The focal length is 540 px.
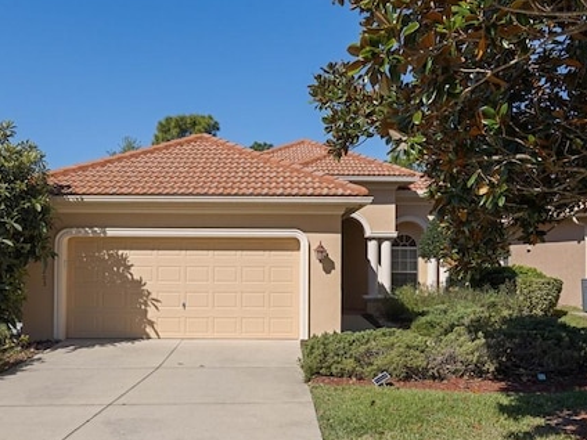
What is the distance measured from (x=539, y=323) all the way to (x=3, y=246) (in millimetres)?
9976

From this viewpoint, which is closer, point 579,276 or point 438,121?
point 438,121

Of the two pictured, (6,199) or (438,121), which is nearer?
(438,121)

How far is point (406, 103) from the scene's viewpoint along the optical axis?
501cm

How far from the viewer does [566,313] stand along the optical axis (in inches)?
646

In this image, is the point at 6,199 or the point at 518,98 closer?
the point at 518,98

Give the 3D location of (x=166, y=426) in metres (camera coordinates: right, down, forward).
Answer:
(-1.44, 2.36, 5.98)

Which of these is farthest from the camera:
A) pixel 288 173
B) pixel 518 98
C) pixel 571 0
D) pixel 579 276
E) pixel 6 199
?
pixel 579 276

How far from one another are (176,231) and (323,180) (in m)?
3.54

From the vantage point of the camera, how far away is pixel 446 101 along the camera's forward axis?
435cm

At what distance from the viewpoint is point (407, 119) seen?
476 cm

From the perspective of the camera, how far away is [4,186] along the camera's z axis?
10.2 meters

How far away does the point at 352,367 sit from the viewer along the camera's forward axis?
8.08m

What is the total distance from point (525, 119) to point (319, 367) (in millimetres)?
4670

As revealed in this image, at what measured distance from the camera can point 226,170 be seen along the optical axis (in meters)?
13.0

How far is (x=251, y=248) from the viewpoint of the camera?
39.5 ft

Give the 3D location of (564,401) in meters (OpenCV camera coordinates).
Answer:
(3.48, 2.34, 6.84)

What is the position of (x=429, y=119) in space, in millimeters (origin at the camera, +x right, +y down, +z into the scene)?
(1197, -878, 4785)

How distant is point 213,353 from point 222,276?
2114 mm

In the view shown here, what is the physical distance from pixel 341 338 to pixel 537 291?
882cm

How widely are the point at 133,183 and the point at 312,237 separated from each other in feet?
13.8

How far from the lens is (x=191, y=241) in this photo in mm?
12003

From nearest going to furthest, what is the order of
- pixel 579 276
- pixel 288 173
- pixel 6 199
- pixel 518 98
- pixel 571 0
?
1. pixel 571 0
2. pixel 518 98
3. pixel 6 199
4. pixel 288 173
5. pixel 579 276
